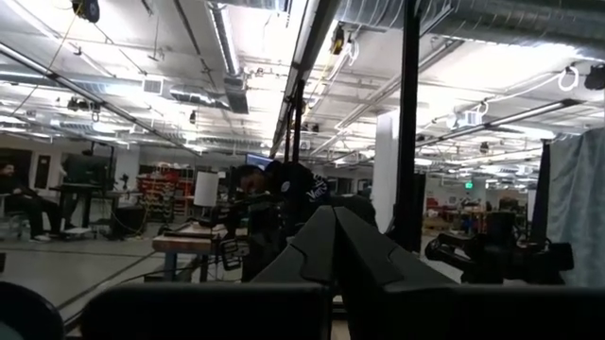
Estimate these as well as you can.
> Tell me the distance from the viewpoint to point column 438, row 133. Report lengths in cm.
Roughly 435.5 cm from the viewpoint.
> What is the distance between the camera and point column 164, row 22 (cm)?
I'd estimate 282.4 cm.
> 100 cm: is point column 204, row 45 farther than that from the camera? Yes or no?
Yes.
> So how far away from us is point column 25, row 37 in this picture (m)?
Roughly 3.097 m from the viewpoint.
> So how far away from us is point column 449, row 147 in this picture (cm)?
Point column 449, row 147 sits about 439.8 cm away.
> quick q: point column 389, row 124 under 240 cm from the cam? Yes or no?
No.
